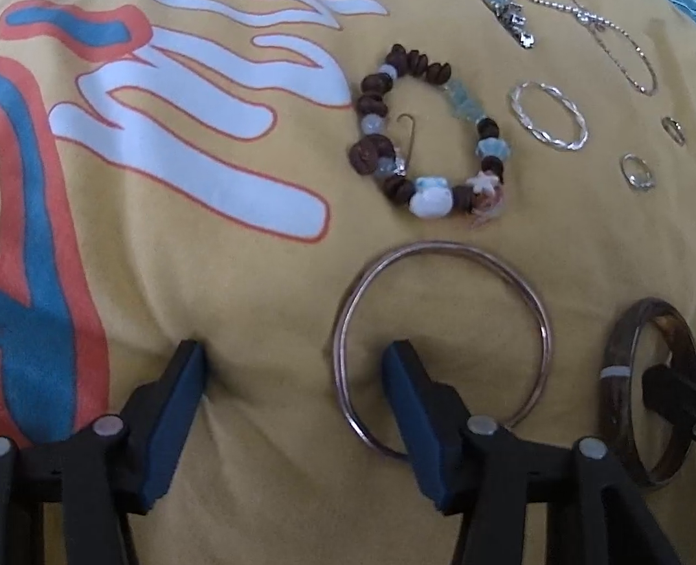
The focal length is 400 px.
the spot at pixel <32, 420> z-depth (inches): 3.2
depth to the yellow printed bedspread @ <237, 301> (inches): 4.0
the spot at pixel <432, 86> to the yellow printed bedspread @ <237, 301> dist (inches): 4.4
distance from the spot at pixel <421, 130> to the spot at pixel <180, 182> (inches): 3.3
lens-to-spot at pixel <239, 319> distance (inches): 4.0
